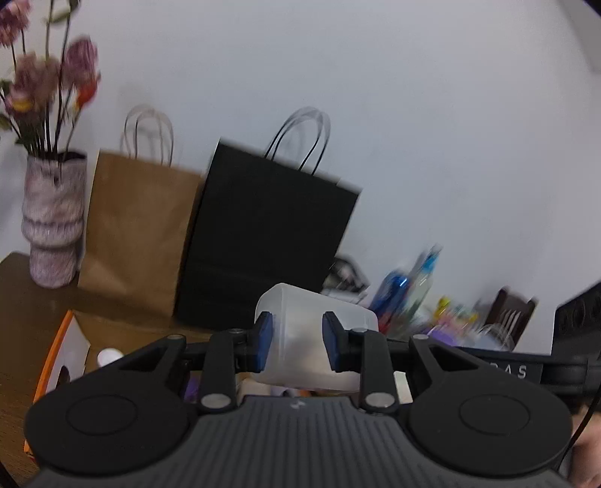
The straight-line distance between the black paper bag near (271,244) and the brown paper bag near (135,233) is 23.7 centimeters.
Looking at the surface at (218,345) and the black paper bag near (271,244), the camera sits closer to the surface at (218,345).
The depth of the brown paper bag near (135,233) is 42.1 centimeters.
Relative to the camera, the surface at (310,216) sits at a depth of 46.5 centimeters.
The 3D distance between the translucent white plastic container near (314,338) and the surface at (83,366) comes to 33.4 centimeters.
